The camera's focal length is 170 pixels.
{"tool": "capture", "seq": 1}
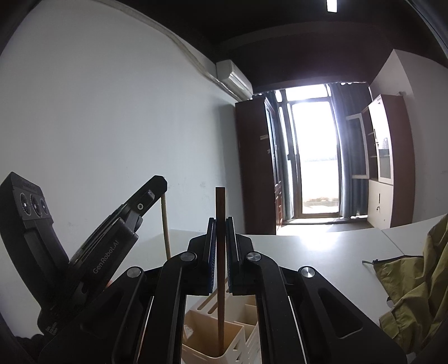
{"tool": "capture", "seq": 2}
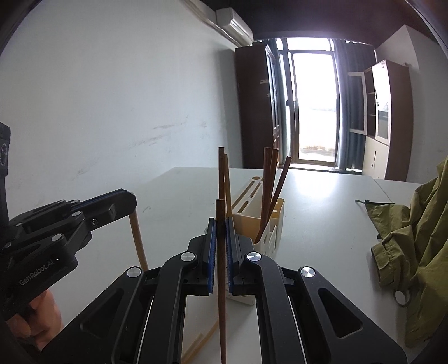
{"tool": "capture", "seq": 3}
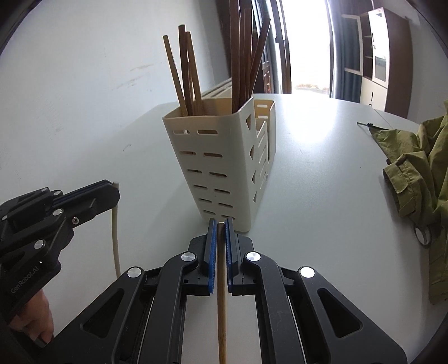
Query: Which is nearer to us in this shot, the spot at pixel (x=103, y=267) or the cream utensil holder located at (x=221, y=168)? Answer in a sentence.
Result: Of the spot at pixel (x=103, y=267) and the cream utensil holder located at (x=221, y=168), the lower depth value goes to the cream utensil holder located at (x=221, y=168).
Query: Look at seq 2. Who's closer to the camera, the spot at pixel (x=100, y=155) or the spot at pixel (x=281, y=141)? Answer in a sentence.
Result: Comparing the spot at pixel (x=100, y=155) with the spot at pixel (x=281, y=141), the nearer to the camera is the spot at pixel (x=100, y=155).
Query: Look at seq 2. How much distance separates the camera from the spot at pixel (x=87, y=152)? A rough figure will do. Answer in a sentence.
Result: Measured from the camera, the spot at pixel (x=87, y=152) is 2 feet away.
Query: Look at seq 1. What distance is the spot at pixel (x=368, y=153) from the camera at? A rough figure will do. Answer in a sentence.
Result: Along the camera's viewing axis, the spot at pixel (x=368, y=153) is 6 feet out.
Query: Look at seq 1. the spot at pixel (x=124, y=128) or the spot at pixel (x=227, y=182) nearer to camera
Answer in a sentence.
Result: Between the spot at pixel (x=124, y=128) and the spot at pixel (x=227, y=182), the one more in the foreground is the spot at pixel (x=124, y=128).
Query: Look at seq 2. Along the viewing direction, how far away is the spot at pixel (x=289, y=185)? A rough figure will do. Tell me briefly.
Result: The depth of the spot at pixel (x=289, y=185) is 2 feet.
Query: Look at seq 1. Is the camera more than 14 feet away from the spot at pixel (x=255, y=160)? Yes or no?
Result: no
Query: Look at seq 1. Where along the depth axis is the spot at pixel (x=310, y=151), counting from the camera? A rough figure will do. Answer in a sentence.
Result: The distance from the camera to the spot at pixel (x=310, y=151) is 9 feet.
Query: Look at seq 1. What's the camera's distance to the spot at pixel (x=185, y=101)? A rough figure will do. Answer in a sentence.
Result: The z-distance from the camera to the spot at pixel (x=185, y=101) is 4 feet.
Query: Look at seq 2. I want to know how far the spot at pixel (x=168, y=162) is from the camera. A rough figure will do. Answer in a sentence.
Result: Seen from the camera, the spot at pixel (x=168, y=162) lies at a depth of 4 feet.
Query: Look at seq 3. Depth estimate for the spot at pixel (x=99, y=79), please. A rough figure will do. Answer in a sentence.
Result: The z-distance from the camera to the spot at pixel (x=99, y=79) is 2 feet.
